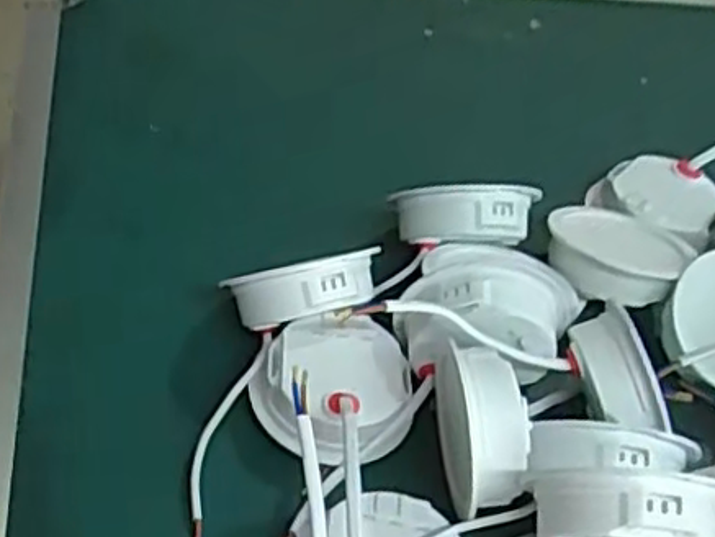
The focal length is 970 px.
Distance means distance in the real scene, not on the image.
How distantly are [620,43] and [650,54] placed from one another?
0.022 meters

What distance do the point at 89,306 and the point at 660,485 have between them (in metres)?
0.263

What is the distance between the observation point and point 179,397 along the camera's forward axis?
1.373 feet

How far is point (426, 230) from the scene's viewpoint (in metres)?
0.474

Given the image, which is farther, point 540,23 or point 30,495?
point 540,23

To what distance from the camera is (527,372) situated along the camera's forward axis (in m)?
0.426

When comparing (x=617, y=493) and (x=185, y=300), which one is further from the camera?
(x=185, y=300)

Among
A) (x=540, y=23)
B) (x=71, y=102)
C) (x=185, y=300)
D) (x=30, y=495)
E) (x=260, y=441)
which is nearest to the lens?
(x=30, y=495)

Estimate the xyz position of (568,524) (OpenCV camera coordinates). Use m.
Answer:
(0.071, 0.088, 0.335)

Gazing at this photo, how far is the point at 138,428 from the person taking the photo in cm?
40.4

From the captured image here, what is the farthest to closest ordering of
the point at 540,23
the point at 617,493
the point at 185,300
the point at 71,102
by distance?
the point at 540,23 > the point at 71,102 > the point at 185,300 > the point at 617,493

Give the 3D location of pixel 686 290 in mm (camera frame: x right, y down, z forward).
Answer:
(149, 12, 474)

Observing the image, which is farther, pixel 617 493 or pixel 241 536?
pixel 241 536

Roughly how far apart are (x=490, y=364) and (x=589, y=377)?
6.8 centimetres

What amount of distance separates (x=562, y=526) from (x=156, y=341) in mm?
202

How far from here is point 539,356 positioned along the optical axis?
414mm

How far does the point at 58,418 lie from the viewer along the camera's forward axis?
1.319 ft

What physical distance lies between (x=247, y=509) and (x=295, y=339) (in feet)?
0.252

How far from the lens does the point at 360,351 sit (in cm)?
42.4

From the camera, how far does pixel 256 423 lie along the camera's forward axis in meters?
0.412

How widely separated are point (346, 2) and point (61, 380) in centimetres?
33.9

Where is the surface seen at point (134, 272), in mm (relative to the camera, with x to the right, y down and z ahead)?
(-109, 2, 467)

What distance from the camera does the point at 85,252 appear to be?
47.5cm
